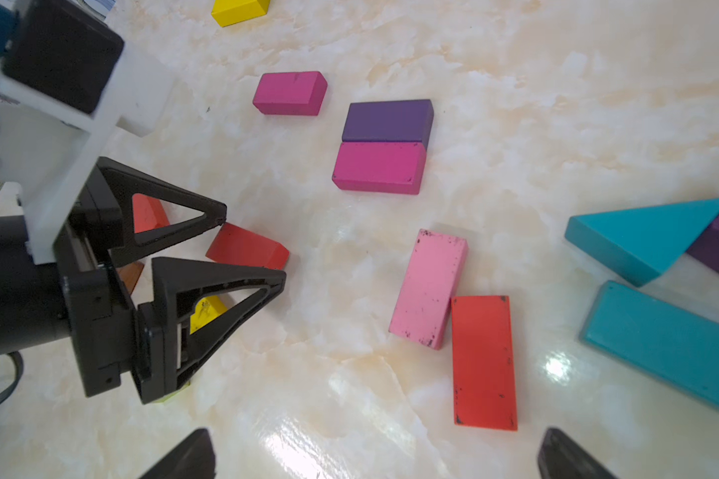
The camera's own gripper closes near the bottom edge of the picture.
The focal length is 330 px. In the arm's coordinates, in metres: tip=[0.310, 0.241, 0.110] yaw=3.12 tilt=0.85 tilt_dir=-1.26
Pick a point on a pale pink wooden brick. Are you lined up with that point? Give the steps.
Pale pink wooden brick: pixel (428, 287)
Where the gripper would land if lowered straight down: (440, 421)
Offset right in the image ≈ 0.000 m
Offset up in the image ≈ 0.066 m
Image right, in the arm's axes = (cos(yaw), sin(yaw)) = (cos(3.12), sin(3.12)) = (-1.000, 0.022)
Image up, in the arm's axes = (-sin(yaw), cos(yaw)) = (-0.022, -1.000)
Move = offset right * image right + offset up * image up = 0.000 * (-1.000, 0.022) + 0.066 * (-0.022, -1.000) = (-0.001, -0.066) m
New position = tip + move = (0.310, 0.241) + (-0.001, -0.066) = (0.309, 0.175) m
Distance to move = sqrt((-0.001)^2 + (-0.066)^2) = 0.066 m
Lined up (within 0.02 m)? 0.066 >= 0.02, so no
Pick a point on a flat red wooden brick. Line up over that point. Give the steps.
Flat red wooden brick: pixel (483, 361)
Where the gripper would land if lowered straight down: (440, 421)
Offset right in the image ≈ 0.026 m
Offset up in the image ≈ 0.028 m
Image right, in the arm's axes = (cos(yaw), sin(yaw)) = (cos(3.12), sin(3.12)) = (-1.000, 0.022)
Image up, in the arm's axes = (-sin(yaw), cos(yaw)) = (-0.022, -1.000)
Move = offset right * image right + offset up * image up = 0.026 * (-1.000, 0.022) + 0.028 * (-0.022, -1.000) = (-0.027, -0.027) m
New position = tip + move = (0.310, 0.241) + (-0.027, -0.027) = (0.283, 0.214) m
Distance to move = sqrt((-0.027)^2 + (-0.027)^2) = 0.038 m
Lined up before moving (within 0.02 m)? 0.038 >= 0.02, so no
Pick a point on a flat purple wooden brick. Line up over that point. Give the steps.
Flat purple wooden brick: pixel (388, 121)
Where the gripper would land if lowered straight down: (440, 421)
Offset right in the image ≈ -0.023 m
Offset up in the image ≈ 0.175 m
Image right, in the arm's axes = (cos(yaw), sin(yaw)) = (cos(3.12), sin(3.12)) = (-1.000, 0.022)
Image up, in the arm's axes = (-sin(yaw), cos(yaw)) = (-0.022, -1.000)
Move = offset right * image right + offset up * image up = -0.023 * (-1.000, 0.022) + 0.175 * (-0.022, -1.000) = (0.019, -0.176) m
New position = tip + move = (0.310, 0.241) + (0.019, -0.176) = (0.329, 0.065) m
Distance to move = sqrt(0.019^2 + (-0.176)^2) = 0.177 m
Lined up before moving (within 0.02 m)? 0.177 >= 0.02, so no
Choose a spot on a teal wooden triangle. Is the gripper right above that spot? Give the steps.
Teal wooden triangle: pixel (642, 240)
Where the gripper would land if lowered straight down: (440, 421)
Offset right in the image ≈ 0.096 m
Offset up in the image ≈ 0.073 m
Image right, in the arm's axes = (cos(yaw), sin(yaw)) = (cos(3.12), sin(3.12)) = (-1.000, 0.022)
Image up, in the arm's axes = (-sin(yaw), cos(yaw)) = (-0.022, -1.000)
Move = offset right * image right + offset up * image up = 0.096 * (-1.000, 0.022) + 0.073 * (-0.022, -1.000) = (-0.098, -0.071) m
New position = tip + move = (0.310, 0.241) + (-0.098, -0.071) = (0.212, 0.170) m
Distance to move = sqrt((-0.098)^2 + (-0.071)^2) = 0.121 m
Lined up (within 0.02 m)? 0.121 >= 0.02, so no
